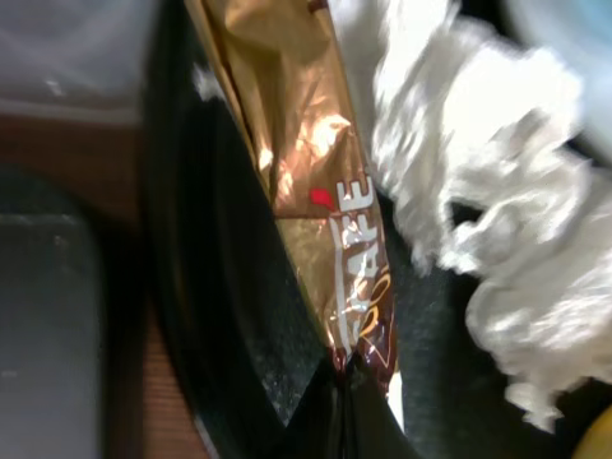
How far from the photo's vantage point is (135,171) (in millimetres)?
136

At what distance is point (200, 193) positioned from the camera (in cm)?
12.9

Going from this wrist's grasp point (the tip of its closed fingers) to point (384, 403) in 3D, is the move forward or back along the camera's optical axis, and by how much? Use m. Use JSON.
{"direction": "back", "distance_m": 0.026}

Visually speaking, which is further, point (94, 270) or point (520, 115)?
point (94, 270)

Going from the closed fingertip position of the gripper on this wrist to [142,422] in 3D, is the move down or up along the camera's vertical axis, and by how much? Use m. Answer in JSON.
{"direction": "down", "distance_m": 0.026}

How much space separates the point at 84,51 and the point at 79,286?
72mm

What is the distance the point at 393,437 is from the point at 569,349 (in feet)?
0.318

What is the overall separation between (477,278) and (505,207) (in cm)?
2.6

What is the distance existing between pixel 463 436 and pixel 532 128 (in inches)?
3.94

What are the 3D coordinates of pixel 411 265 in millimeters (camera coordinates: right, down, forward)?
(35, 12, 134)

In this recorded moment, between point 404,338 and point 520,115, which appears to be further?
point 404,338

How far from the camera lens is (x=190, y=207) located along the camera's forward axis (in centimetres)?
12.7

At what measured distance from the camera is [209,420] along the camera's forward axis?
0.409 ft

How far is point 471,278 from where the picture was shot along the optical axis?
0.132 meters

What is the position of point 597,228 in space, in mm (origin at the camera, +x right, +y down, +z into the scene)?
(89, 0, 118)

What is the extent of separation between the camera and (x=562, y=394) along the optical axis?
0.129 m

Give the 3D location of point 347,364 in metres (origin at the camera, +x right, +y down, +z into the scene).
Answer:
(0.009, 0.028, 0.085)

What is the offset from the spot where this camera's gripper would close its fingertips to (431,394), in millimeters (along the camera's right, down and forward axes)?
(33, 20, 37)

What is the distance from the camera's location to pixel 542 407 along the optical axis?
12.8cm

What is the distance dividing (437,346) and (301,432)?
84 mm

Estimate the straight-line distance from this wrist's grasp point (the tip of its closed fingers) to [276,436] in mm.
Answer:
47

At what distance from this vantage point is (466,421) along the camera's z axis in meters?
0.131

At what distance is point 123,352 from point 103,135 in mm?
69

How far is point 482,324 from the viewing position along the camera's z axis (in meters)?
0.127
